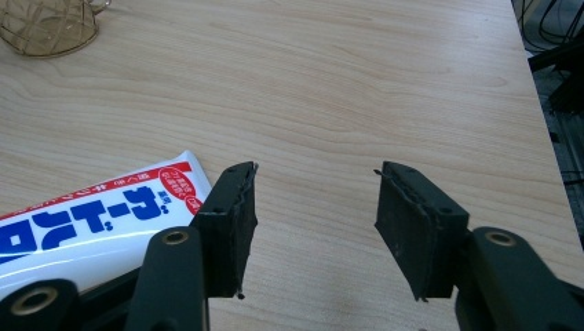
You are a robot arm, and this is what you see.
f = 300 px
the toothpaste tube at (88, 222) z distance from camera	13 centimetres
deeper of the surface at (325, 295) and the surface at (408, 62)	the surface at (408, 62)
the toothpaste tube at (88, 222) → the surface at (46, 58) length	19 centimetres
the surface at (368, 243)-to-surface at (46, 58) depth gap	9 centimetres
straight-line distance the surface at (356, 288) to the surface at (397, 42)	22 centimetres
